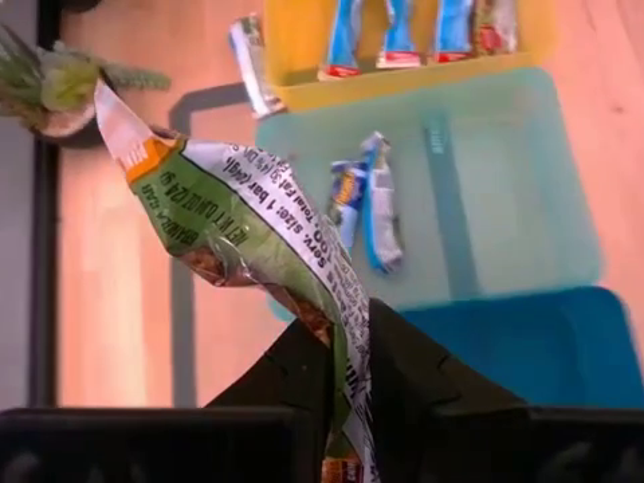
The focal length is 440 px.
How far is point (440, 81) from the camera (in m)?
0.400
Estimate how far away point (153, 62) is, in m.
0.522
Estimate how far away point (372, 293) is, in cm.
40.5
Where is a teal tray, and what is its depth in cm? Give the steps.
Location: (499, 236)
Endpoints: (408, 93), (447, 301)
Size in the image = √((447 - 408)² + (301 - 93)²) = 212 px
True size ≈ 20.2 cm
Depth = focal length × true size / size in the image = 440 × 20.2 / 212 = 41.9 cm
